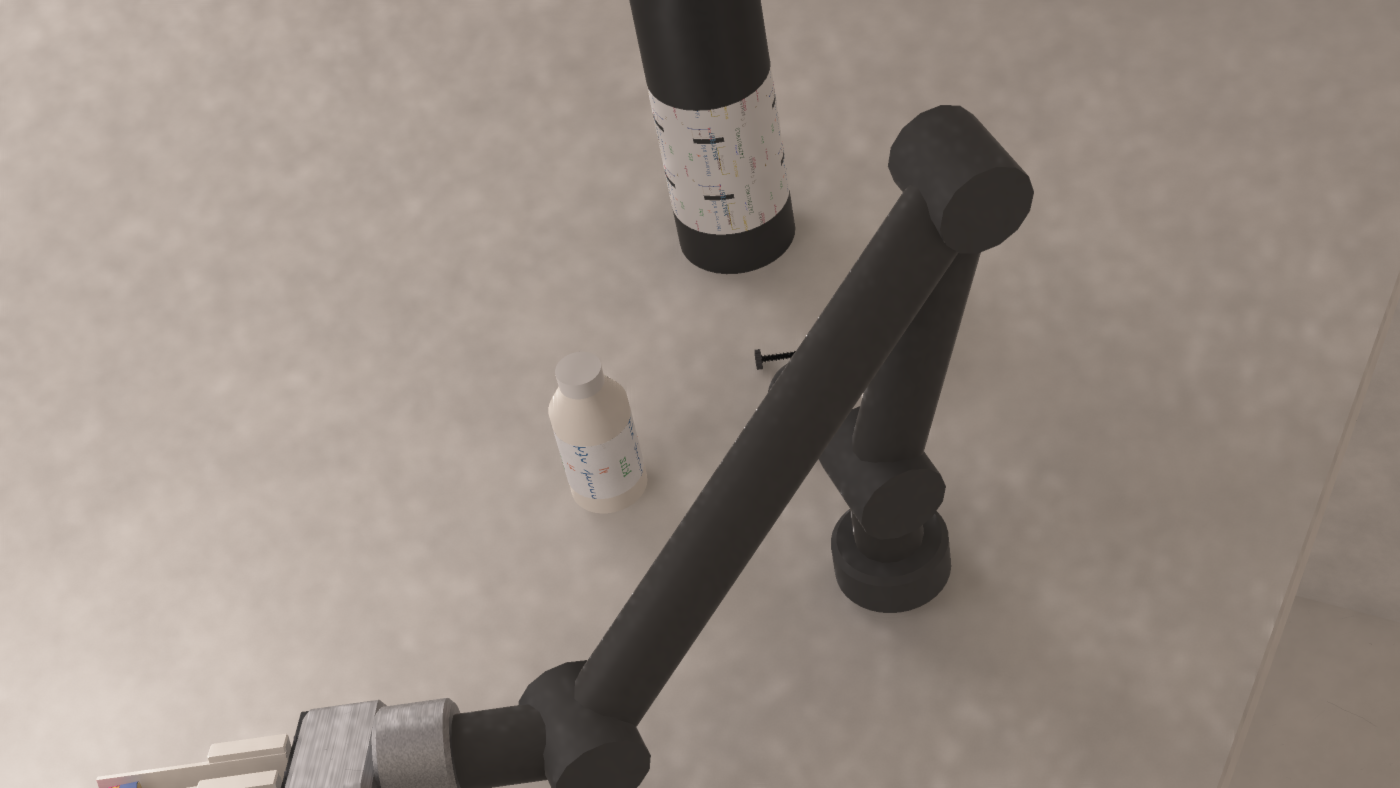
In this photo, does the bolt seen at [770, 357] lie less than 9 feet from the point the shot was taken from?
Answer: yes
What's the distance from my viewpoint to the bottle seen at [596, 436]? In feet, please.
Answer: That's 4.4 feet.
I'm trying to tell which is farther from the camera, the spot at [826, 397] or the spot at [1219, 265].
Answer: The spot at [1219, 265] sits farther back.
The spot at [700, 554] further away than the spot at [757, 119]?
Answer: no
